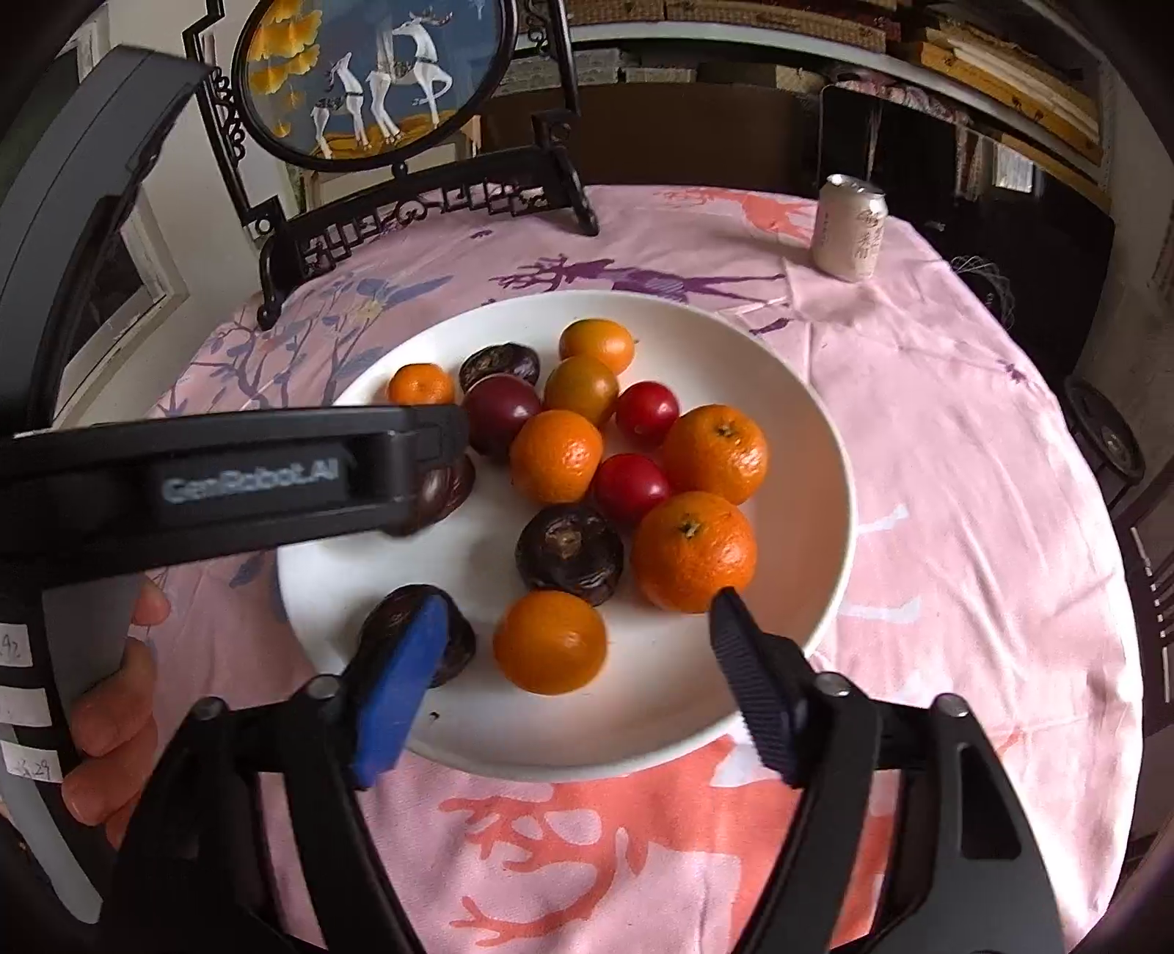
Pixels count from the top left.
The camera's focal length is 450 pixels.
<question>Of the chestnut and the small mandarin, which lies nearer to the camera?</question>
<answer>The small mandarin</answer>
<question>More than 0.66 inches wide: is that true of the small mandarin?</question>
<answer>Yep</answer>
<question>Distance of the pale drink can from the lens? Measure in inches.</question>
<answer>11.3 inches</answer>
